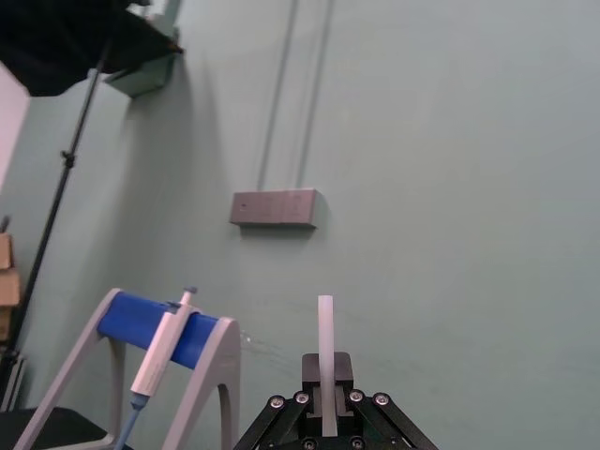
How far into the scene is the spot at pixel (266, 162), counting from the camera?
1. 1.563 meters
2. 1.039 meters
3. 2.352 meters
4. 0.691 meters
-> 2
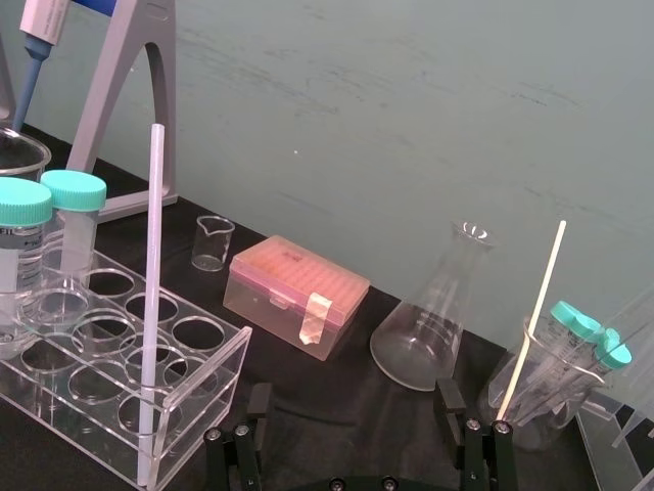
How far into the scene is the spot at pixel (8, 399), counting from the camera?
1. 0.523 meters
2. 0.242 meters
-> 2
